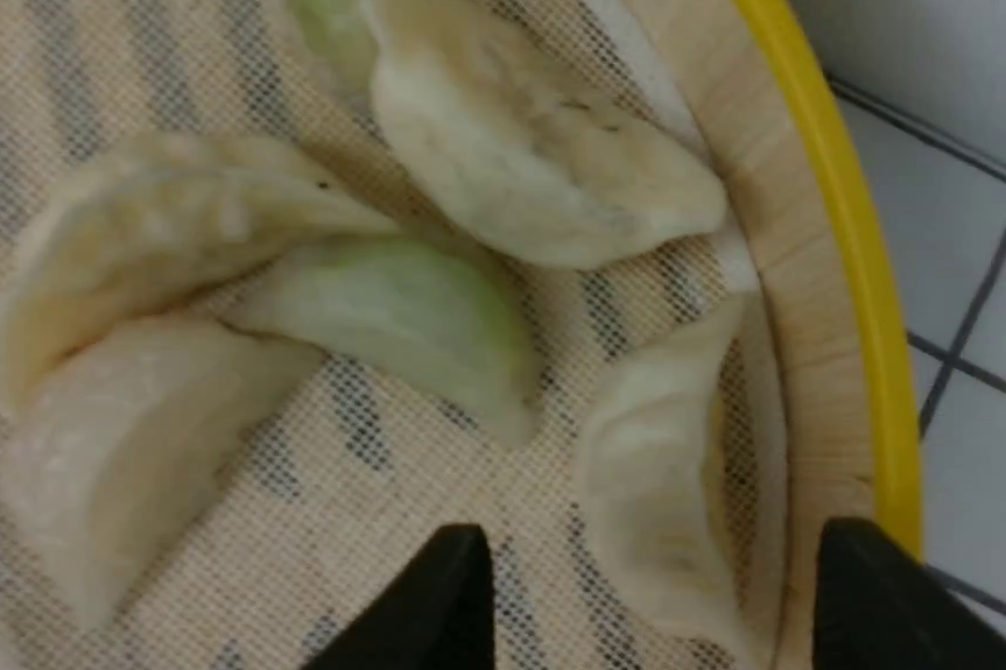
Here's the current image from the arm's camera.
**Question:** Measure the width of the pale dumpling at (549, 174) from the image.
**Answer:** approximately 0.032 metres

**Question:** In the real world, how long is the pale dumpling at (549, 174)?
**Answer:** approximately 0.049 metres

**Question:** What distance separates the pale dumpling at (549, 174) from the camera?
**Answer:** approximately 0.153 metres

